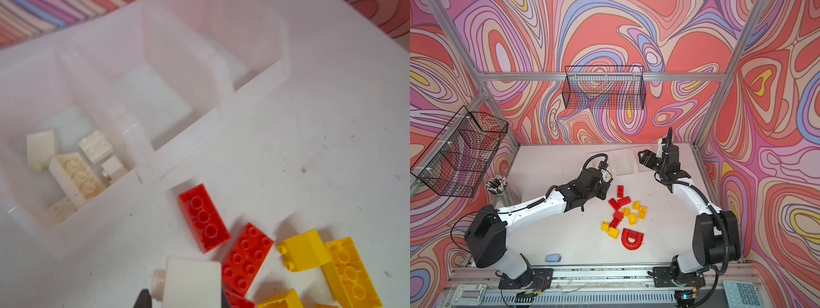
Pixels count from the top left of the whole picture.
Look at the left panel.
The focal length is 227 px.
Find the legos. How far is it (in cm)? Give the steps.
Pixel: (246, 257)
Opposite edges: (228, 289), (261, 231)
Size in the image = √((261 − 228)² + (289 − 231)²) = 67 px
True size ≈ 6.7 cm
Distance from the camera = focal length × true size ÷ size in the image = 227 × 6.7 ÷ 67 = 22.7 cm
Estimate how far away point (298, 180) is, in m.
0.292
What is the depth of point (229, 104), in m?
0.276
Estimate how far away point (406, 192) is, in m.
0.293
